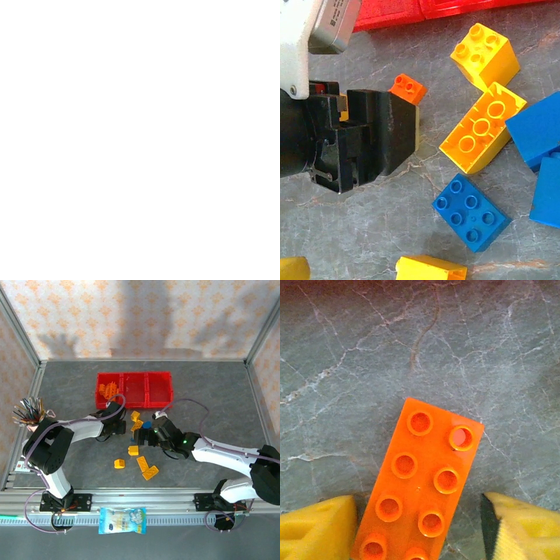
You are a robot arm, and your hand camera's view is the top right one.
the square yellow brick located at [484, 53] offset from gripper (L/R): Right by 25 mm.
tool tip to the studs-up blue brick located at [472, 212] along axis: 88 mm.
the long yellow brick located at [481, 128] horizontal side vs hand: Right.
